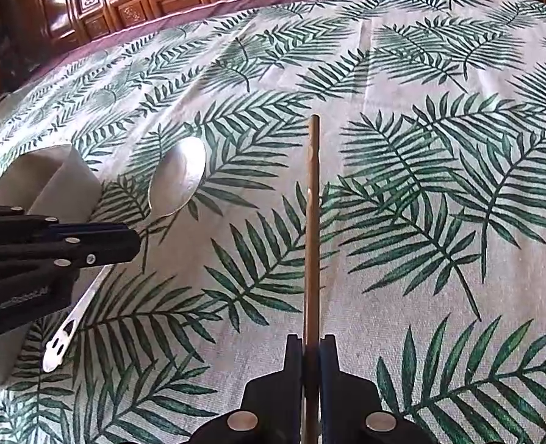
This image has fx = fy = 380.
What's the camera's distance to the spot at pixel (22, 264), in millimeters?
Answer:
The spot at pixel (22, 264) appears at a camera distance of 124 mm.
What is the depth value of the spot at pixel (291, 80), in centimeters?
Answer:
Relative to the camera, the spot at pixel (291, 80) sits at a depth of 35.7 cm.
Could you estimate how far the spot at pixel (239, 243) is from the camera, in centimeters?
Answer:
The distance from the camera to the spot at pixel (239, 243) is 23.4 cm.
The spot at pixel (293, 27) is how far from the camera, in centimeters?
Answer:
The spot at pixel (293, 27) sits 46.6 cm from the camera.
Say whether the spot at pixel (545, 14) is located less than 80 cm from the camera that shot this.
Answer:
yep
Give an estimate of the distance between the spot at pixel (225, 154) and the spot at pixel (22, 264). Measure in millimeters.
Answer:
The segment joining the spot at pixel (225, 154) and the spot at pixel (22, 264) has a length of 199 mm.
